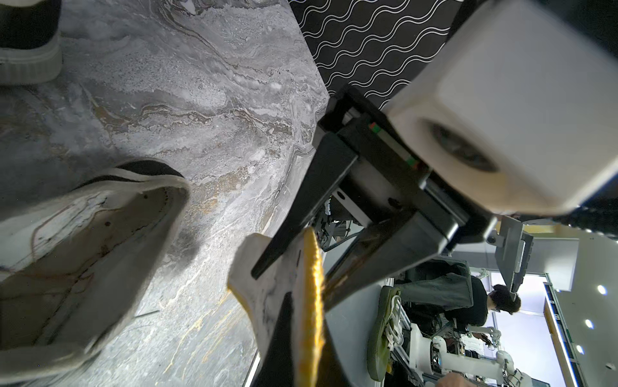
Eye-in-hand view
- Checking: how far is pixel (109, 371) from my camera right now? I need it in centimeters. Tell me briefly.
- Relative to the camera, pixel (109, 371) sits at a depth of 19.5 cm.
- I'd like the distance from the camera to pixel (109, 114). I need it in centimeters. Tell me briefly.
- From the viewpoint of this photo, pixel (109, 114) is 21.7 cm away.
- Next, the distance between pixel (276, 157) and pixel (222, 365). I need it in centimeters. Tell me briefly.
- The straight-line distance between pixel (276, 157) and pixel (222, 365) is 29.8 cm.
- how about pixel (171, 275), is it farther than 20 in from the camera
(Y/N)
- N
